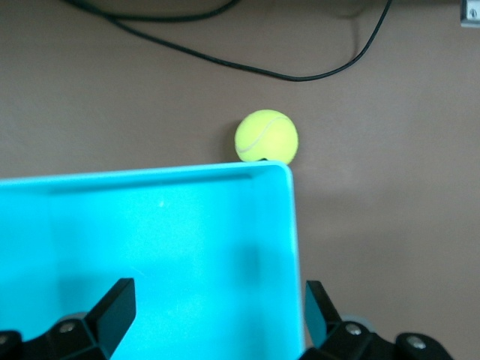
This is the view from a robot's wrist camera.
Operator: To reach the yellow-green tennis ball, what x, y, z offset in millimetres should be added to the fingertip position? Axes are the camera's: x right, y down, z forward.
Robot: (35, -107, 134)
